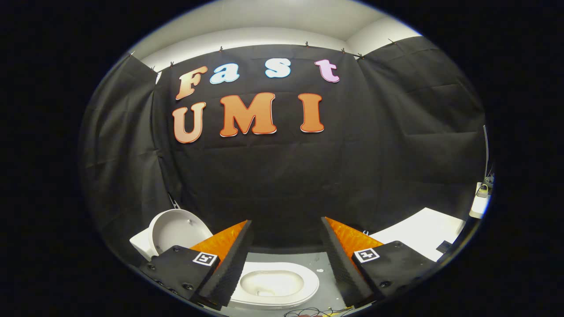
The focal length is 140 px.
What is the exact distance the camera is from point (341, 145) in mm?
978

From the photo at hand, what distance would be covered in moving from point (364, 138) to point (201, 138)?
1.214m

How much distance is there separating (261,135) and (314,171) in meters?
0.454

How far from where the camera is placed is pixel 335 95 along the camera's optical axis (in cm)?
95.0

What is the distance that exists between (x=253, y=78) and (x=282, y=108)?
0.382 m

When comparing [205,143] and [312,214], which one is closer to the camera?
[205,143]

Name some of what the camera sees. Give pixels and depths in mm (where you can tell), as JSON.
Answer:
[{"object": "grey floor", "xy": [324, 263], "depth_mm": 897}, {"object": "white tabletop", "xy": [423, 233]}, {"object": "white power strip", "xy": [479, 203]}]

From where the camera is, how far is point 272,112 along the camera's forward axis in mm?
921

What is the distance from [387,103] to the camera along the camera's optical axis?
867 millimetres

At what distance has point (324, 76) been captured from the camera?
3.049 feet

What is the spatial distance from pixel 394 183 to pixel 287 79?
1.265 m

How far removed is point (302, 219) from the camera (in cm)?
102.8

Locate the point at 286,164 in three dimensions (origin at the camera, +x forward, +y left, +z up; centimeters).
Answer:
(96.2, 0.0, 0.2)

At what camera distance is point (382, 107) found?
35.57 inches

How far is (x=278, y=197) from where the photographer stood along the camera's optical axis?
99.0cm

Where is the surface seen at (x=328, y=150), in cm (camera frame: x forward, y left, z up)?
(97.7, -29.6, 10.8)
